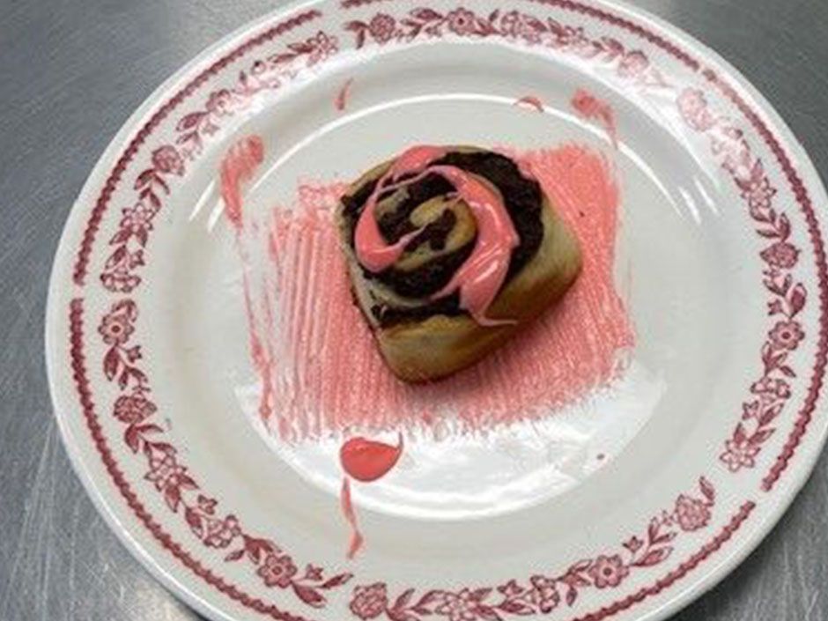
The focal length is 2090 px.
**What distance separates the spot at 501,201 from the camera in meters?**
0.600 meters.

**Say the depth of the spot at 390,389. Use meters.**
0.604 meters.

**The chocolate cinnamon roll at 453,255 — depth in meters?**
0.591 meters.

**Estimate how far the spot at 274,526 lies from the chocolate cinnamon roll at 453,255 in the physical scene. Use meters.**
0.091 meters.

